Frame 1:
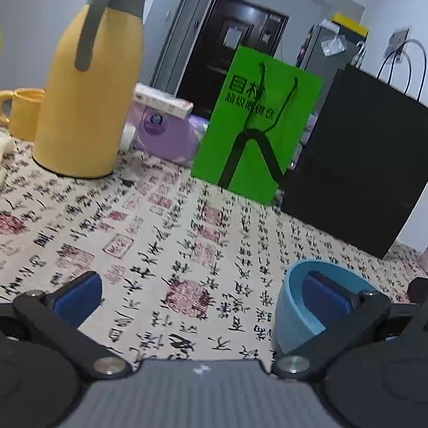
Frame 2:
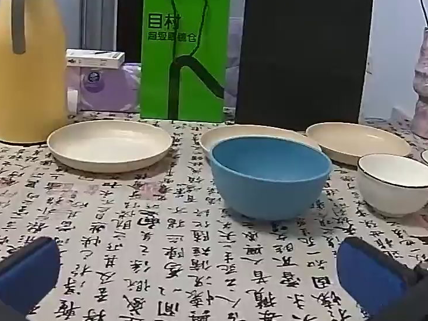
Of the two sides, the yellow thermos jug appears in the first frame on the left.
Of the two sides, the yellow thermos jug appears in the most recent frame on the left.
